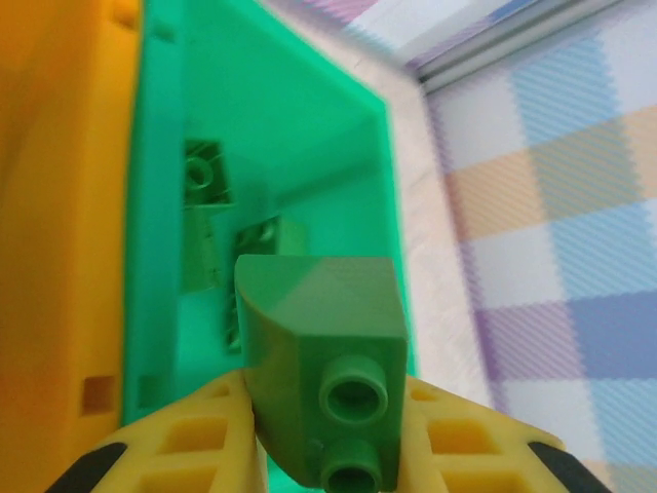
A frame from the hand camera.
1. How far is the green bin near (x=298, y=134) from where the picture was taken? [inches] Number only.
7.8
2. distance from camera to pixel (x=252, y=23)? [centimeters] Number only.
14.4
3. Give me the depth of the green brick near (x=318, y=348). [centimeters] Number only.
5.5
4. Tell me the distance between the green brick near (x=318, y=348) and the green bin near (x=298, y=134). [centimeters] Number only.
16.1
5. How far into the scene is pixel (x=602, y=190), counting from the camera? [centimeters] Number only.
41.7
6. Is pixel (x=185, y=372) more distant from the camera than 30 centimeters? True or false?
false
